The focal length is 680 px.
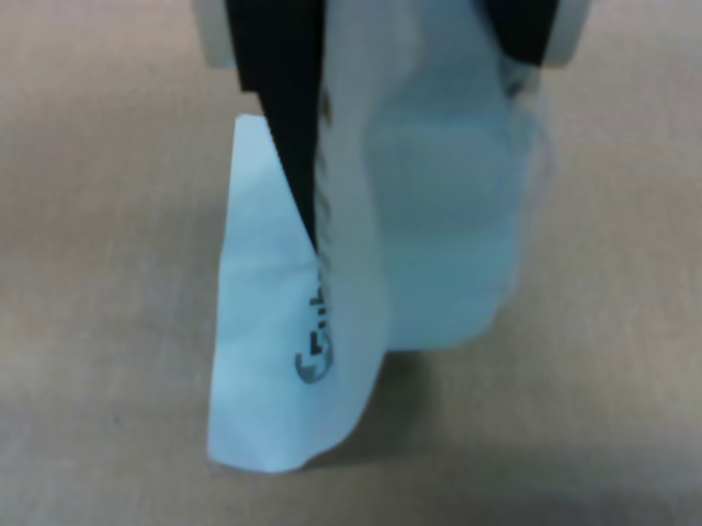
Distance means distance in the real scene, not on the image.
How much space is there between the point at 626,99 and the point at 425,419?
0.092 m

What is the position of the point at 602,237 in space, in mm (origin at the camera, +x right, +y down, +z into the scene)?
(48, -5, 132)

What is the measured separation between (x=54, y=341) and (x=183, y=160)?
0.044 m

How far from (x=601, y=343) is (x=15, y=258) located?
104mm

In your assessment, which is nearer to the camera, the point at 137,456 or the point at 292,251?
the point at 137,456

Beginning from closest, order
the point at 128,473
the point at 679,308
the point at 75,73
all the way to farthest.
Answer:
the point at 128,473, the point at 679,308, the point at 75,73

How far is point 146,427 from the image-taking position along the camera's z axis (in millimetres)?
106

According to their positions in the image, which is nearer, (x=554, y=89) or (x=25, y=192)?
(x=25, y=192)

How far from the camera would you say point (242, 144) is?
0.139 m

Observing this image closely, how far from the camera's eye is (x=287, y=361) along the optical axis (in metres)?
0.114

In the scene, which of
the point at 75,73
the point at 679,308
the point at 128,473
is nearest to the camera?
the point at 128,473

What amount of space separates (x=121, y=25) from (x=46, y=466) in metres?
0.102

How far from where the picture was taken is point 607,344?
0.390 ft

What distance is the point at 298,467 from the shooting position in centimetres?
10.3

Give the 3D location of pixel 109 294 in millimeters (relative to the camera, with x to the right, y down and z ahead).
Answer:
(-42, 6, 118)

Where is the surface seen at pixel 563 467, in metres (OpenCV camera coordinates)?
(0.033, 0.032, 0.106)

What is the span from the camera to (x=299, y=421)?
0.108 metres

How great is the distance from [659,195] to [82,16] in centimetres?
13.3

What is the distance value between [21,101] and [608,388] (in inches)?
5.01

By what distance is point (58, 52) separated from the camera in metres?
0.151

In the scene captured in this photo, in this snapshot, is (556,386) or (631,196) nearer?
(556,386)

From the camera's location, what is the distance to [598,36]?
166mm

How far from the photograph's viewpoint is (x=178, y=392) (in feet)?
0.358
